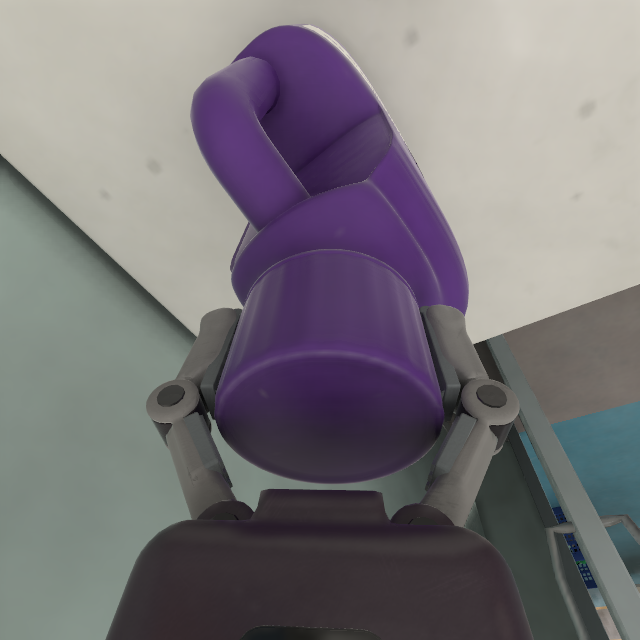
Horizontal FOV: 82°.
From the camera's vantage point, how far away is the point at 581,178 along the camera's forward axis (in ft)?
1.098

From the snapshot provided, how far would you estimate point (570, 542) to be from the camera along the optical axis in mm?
2342

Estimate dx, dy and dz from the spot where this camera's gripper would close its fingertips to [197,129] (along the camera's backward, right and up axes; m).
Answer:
(-0.002, -0.044, 0.068)

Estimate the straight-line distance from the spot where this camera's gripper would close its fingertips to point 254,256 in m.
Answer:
0.037

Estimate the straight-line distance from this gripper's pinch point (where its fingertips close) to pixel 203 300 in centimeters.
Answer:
35.1

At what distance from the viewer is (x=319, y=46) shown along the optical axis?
0.179 m

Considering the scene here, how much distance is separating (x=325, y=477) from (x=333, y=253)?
64 millimetres

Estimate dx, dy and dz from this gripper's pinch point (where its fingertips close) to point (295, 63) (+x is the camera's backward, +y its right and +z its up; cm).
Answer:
(-6.1, -1.6, 13.1)

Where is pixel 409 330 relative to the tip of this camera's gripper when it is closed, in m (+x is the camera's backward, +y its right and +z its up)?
(0.032, 0.018, 0.002)

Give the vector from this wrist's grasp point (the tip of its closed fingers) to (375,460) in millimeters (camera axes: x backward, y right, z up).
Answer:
(22, 11, -33)

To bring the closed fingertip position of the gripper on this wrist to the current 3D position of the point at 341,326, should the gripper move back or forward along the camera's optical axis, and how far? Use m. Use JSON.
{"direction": "back", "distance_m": 0.043}

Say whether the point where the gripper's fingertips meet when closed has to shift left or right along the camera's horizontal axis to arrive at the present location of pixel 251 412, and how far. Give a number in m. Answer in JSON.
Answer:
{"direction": "left", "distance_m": 0.020}

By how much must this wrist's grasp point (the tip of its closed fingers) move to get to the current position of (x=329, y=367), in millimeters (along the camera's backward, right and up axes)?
(44, -1, -5)

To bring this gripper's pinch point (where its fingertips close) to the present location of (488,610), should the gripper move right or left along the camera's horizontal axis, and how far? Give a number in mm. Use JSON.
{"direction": "right", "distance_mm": 18}

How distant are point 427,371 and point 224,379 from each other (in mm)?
45

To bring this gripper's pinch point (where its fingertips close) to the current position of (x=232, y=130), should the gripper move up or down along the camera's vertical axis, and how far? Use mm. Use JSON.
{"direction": "up", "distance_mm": 65}

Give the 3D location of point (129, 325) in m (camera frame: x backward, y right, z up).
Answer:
(-0.408, -0.212, -0.006)

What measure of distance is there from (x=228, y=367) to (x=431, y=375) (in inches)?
1.83

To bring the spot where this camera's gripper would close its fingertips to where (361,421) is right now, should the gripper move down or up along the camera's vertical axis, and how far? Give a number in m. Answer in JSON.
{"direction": "down", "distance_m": 0.020}

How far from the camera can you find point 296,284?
0.092 metres
